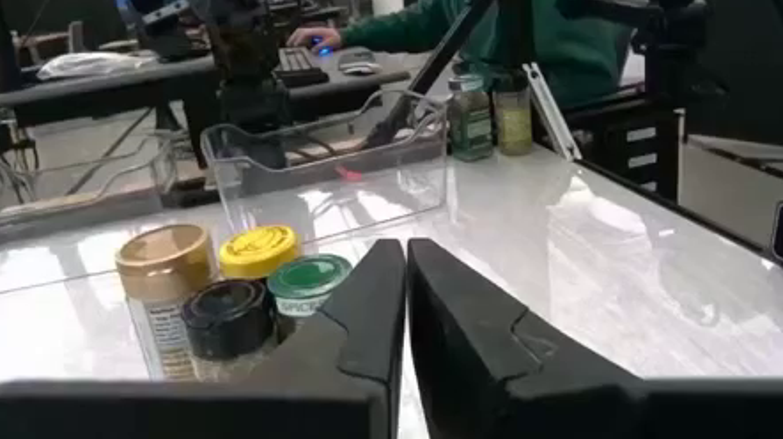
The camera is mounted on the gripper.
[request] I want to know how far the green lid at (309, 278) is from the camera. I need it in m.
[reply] 0.296 metres
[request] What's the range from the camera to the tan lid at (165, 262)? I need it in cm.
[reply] 33.4 centimetres
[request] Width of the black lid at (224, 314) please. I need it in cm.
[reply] 4.2 centimetres
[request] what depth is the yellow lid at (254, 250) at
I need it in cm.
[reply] 33.9 centimetres
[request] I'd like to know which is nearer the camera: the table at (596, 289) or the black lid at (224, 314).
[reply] The black lid
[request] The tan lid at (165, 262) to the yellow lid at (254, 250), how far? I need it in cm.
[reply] 5.2 centimetres
